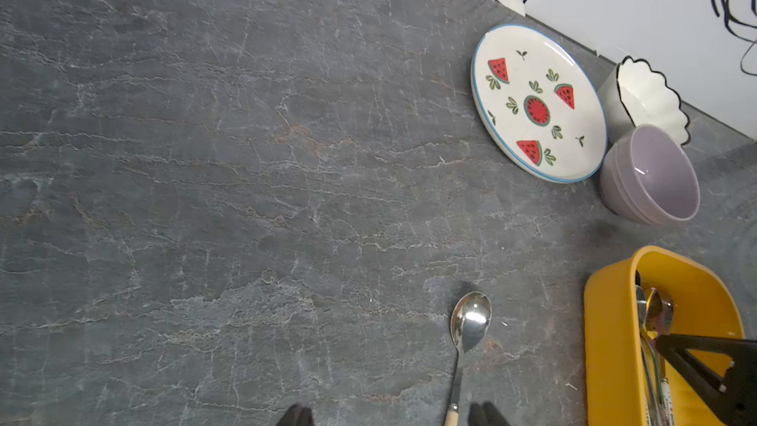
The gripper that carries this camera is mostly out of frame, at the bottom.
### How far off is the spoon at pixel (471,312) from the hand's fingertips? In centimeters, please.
Approximately 23.4 centimeters.

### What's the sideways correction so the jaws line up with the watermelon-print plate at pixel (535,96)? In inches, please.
7.3 inches right.

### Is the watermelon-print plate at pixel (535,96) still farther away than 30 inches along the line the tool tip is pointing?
No.

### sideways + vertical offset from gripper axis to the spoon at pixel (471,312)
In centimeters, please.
7.7 centimeters right; 12.1 centimeters down.

